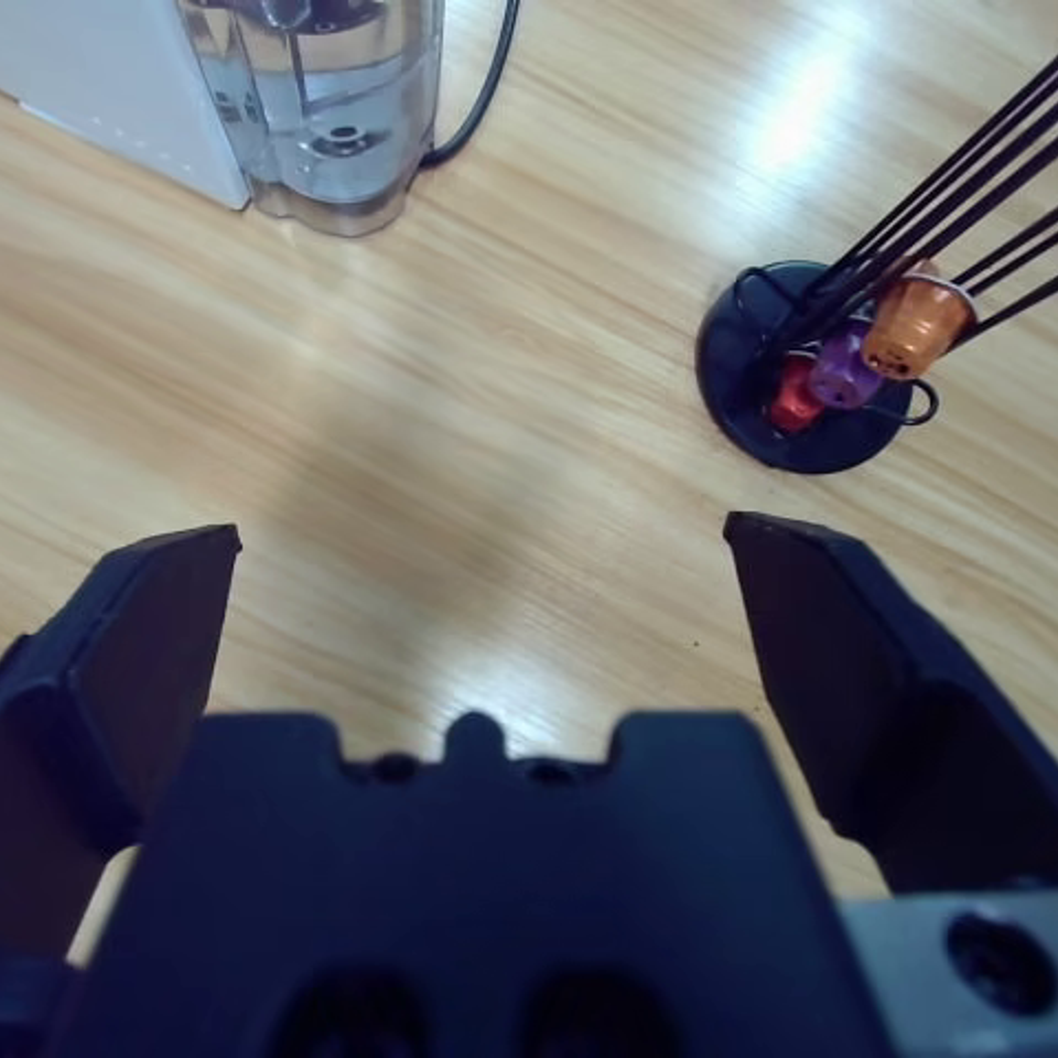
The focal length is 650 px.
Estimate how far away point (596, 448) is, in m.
0.323
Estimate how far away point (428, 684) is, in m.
0.302
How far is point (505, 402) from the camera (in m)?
0.321
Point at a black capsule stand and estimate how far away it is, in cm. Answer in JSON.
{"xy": [785, 307], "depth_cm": 32.8}
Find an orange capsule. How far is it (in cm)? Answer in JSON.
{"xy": [926, 309], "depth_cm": 22.7}
